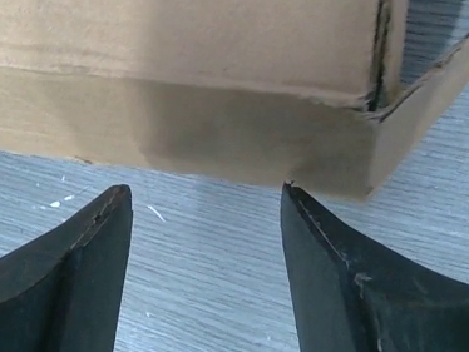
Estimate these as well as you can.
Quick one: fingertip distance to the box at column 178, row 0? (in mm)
About 61 millimetres
